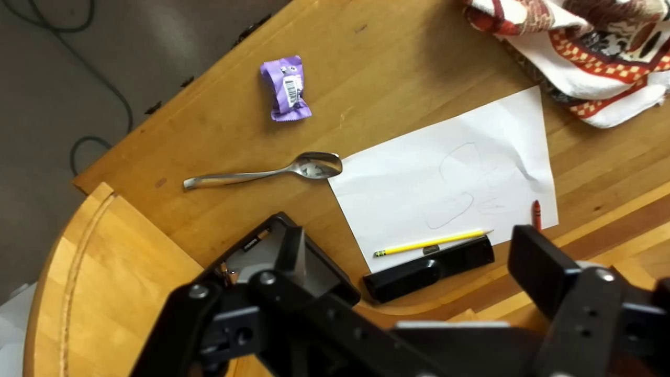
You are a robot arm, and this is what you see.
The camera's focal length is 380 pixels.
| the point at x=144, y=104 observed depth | 121 centimeters |
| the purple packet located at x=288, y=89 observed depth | 43 centimeters |
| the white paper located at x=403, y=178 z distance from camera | 51 centimeters |
